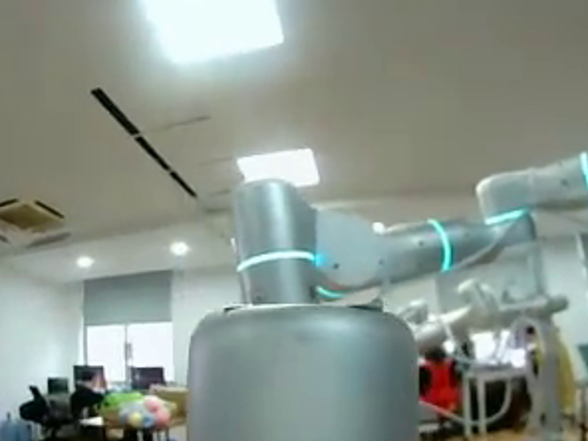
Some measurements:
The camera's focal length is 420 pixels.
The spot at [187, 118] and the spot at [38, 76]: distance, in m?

1.07 m.

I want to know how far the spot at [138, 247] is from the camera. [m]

4.79 m.

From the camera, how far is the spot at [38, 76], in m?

2.09 m.

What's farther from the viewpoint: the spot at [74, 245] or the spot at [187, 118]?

The spot at [74, 245].

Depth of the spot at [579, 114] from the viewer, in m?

2.72 m.

